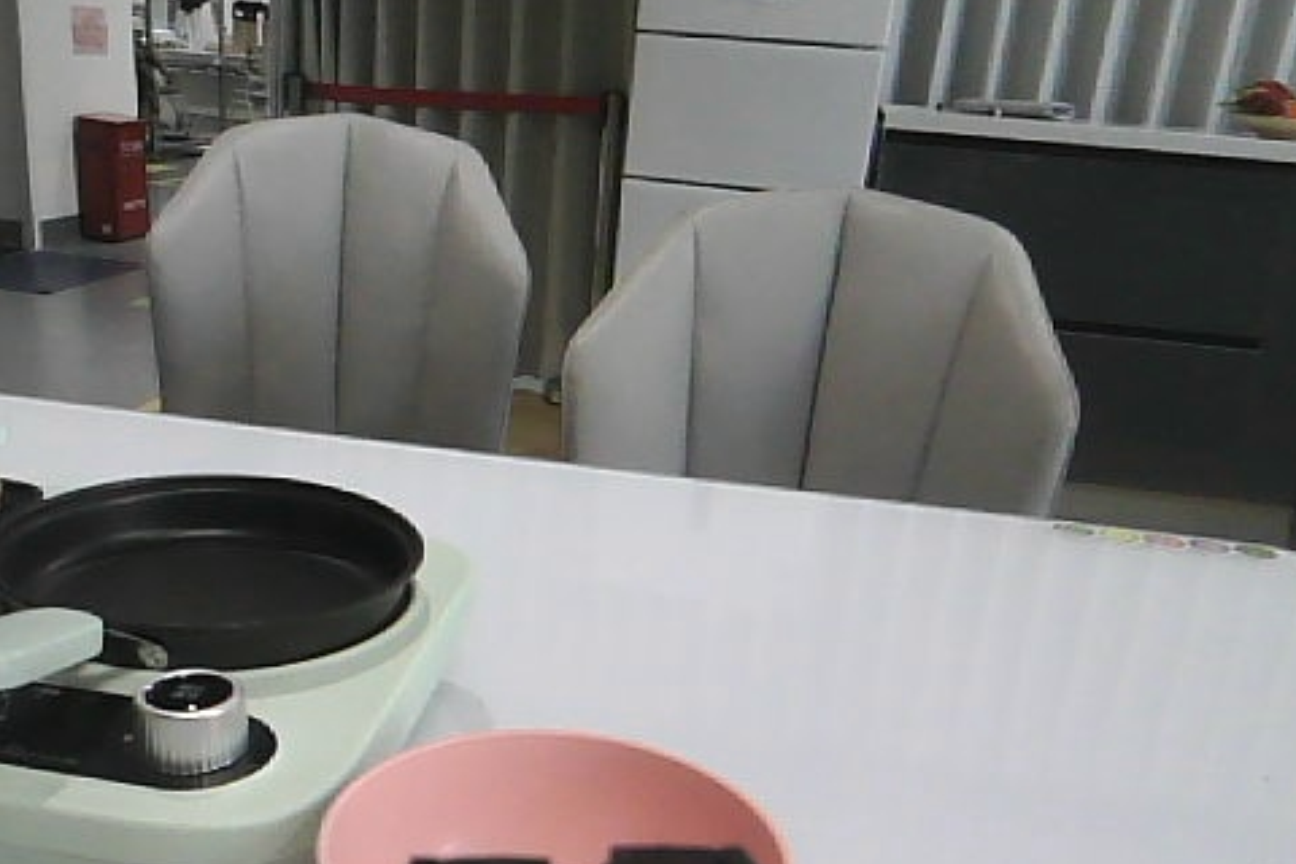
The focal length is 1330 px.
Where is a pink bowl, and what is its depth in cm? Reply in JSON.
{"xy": [552, 795], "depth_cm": 42.5}
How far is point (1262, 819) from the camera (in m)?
0.530
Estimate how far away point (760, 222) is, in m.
1.316
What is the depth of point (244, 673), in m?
0.445
